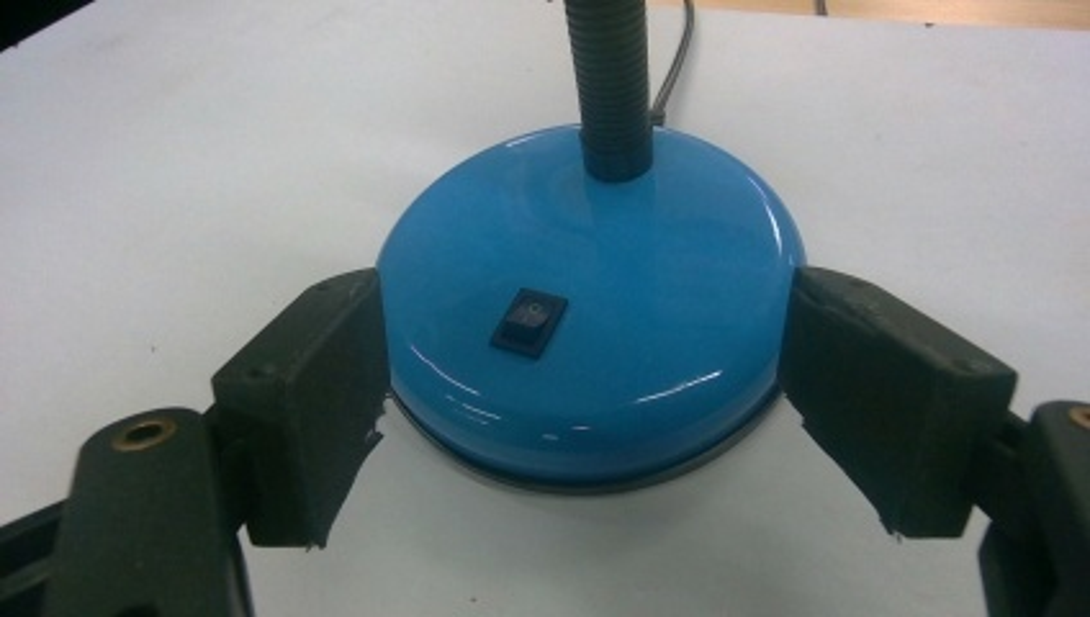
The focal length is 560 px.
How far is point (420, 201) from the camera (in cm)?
20.0
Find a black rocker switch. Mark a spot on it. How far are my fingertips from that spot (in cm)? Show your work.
Where the fingertips would meet: at (588, 340), depth ~ 11.2 cm
Black rocker switch: at (530, 317), depth ~ 15.8 cm
Forward = object depth - fingertip depth = 15.8 - 11.2 = 4.6 cm
Right of the fingertips ~ -1.3 cm
Down from the fingertips ~ -0.4 cm
Total distance = sqrt(forward**2 + right**2 + down**2) = sqrt(4.6**2 + (-1.3)**2 + (-0.4)**2) = 4.8 cm
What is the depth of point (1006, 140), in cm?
21.7
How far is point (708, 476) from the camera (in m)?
0.151
